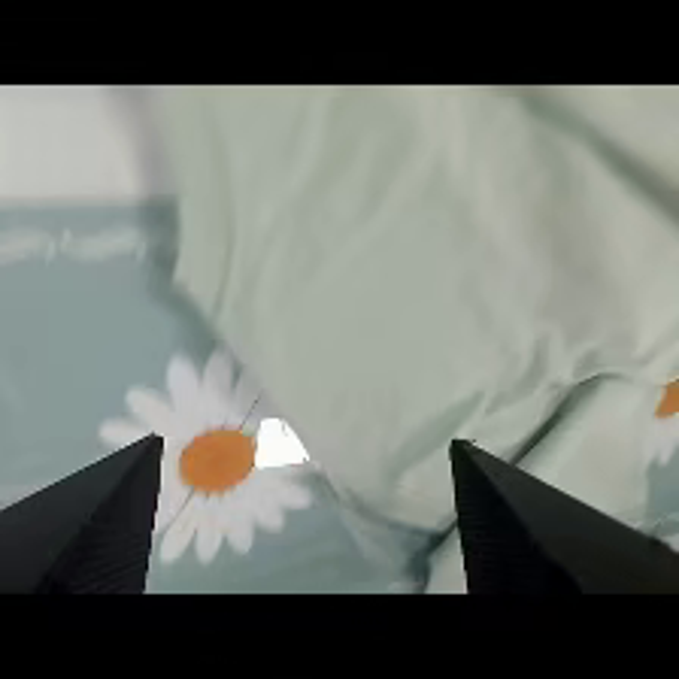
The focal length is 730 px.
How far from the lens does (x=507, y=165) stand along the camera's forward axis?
373 millimetres

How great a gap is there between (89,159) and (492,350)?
243 millimetres

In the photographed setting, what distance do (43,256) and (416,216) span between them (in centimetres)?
17.6

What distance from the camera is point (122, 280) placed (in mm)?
309

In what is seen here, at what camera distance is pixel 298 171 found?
32.5 cm

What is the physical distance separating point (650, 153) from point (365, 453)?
0.769ft

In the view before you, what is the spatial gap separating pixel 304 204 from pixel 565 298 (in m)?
0.182

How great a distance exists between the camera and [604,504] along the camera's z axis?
1.708 ft

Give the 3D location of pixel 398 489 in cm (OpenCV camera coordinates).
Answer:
(4.8, 8.1, 42.8)

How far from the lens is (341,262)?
35.2cm

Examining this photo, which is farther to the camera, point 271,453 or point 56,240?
point 271,453

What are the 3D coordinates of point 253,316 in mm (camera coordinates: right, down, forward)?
(-30, -16, 342)

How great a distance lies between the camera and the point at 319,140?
0.324 m

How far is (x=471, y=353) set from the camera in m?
0.411

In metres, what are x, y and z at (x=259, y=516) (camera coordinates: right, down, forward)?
(-0.030, 0.089, 0.389)

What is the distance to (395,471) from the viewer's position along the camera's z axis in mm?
421

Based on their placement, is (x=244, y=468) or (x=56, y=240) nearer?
(x=56, y=240)

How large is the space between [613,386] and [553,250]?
0.400 feet

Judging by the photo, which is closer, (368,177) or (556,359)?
(368,177)

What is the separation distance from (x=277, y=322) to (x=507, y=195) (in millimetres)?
140

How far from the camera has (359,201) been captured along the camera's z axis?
1.128 feet
